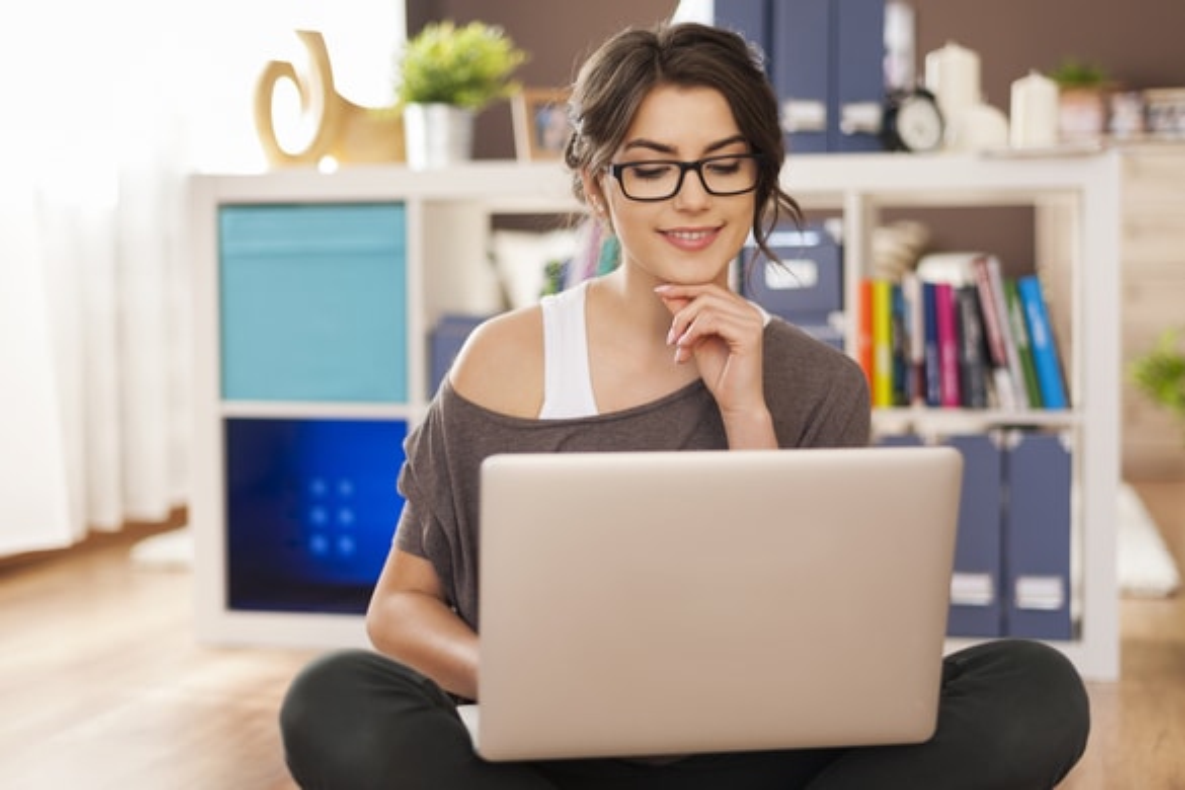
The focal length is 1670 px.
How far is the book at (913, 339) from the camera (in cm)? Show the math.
Edges: (911, 272), (918, 405)
Real span ≈ 22.4 cm
Span in pixels = √((918 - 911)² + (405 - 272)²) = 133 px
Distance from the camera = focal length · real span / span in pixels = 1670 · 22.4 / 133 = 281.3 cm
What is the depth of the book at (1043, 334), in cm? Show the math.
Edges: (1028, 275), (1057, 409)
Real span ≈ 22.7 cm
Span in pixels = √((1057 - 1028)² + (409 - 275)²) = 137 px
Distance from the camera = focal length · real span / span in pixels = 1670 · 22.7 / 137 = 276.7 cm
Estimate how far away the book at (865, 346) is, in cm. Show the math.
Edges: (872, 283), (872, 401)
Real span ≈ 19.9 cm
Span in pixels = 401 - 283 = 118 px
Distance from the camera = focal length · real span / span in pixels = 1670 · 19.9 / 118 = 281.6 cm
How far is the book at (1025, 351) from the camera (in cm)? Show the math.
Edges: (1008, 278), (1036, 408)
Real span ≈ 22.2 cm
Span in pixels = √((1036 - 1008)² + (408 - 278)²) = 133 px
Distance from the camera = focal length · real span / span in pixels = 1670 · 22.2 / 133 = 278.8 cm
